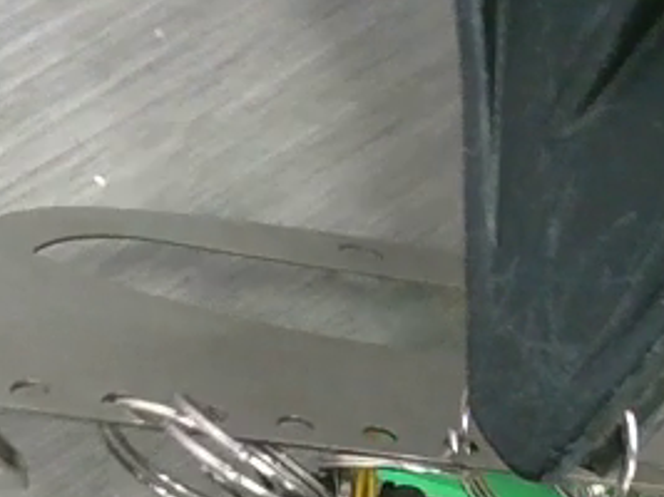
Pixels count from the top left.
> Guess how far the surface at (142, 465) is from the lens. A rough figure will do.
Close to 18 cm.
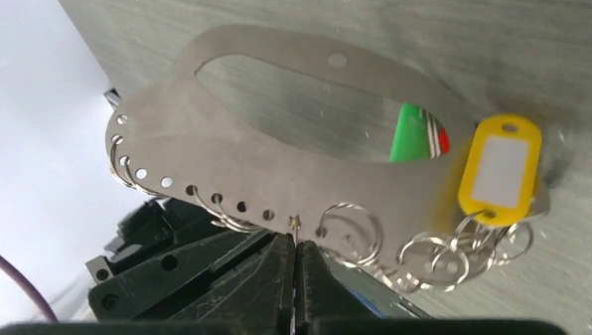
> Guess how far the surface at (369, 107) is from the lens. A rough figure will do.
Close to 22 cm.
